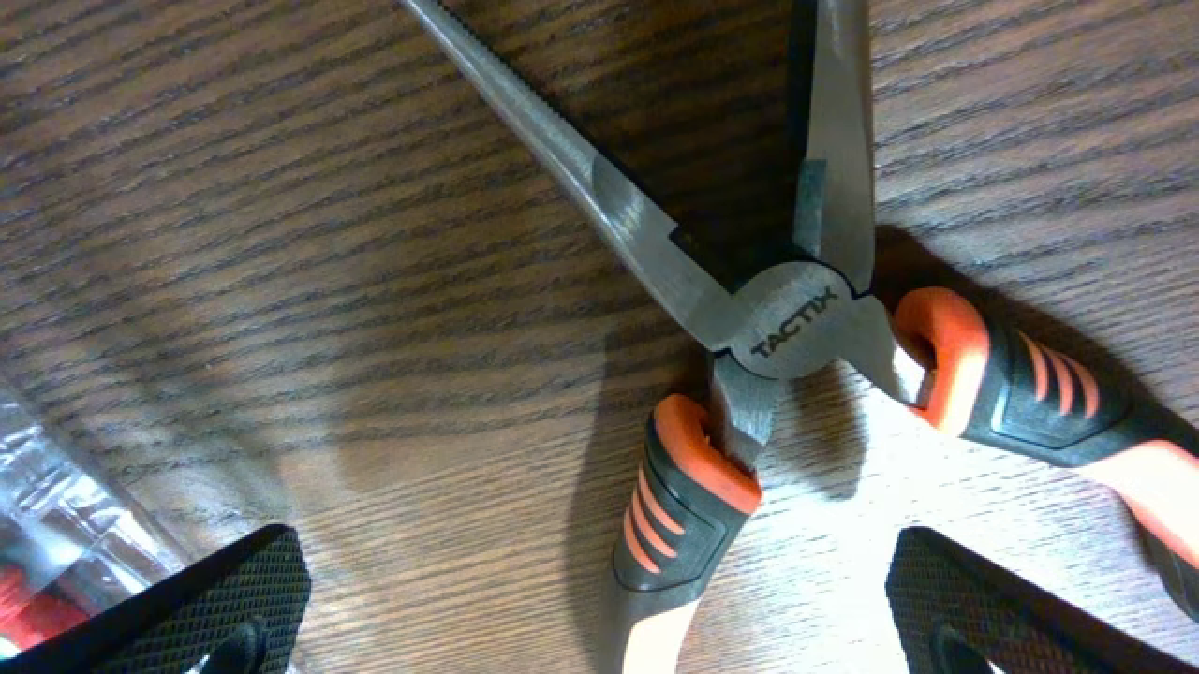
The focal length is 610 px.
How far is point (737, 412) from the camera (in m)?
0.081
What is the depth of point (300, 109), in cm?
7.5
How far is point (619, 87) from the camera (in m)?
0.075
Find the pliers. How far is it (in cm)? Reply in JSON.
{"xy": [1001, 392], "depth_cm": 7.6}
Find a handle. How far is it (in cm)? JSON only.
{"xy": [694, 504], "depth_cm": 8.4}
